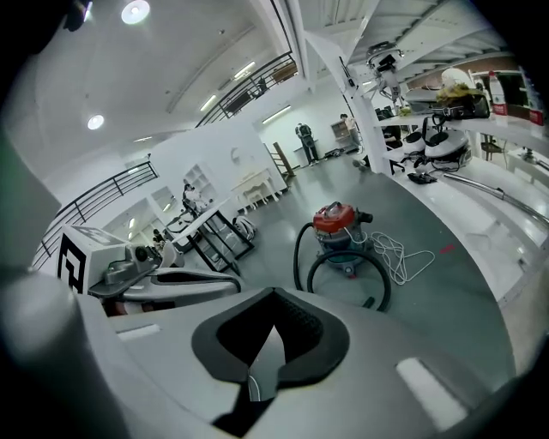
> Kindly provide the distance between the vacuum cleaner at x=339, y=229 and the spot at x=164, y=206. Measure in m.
5.65
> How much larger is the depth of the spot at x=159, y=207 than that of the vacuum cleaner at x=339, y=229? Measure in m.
3.20
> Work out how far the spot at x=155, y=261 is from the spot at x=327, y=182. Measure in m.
4.26
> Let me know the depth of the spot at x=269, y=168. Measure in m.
3.09
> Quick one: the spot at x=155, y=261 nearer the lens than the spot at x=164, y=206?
Yes
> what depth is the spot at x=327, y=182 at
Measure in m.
2.46
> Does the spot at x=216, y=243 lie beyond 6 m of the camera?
No
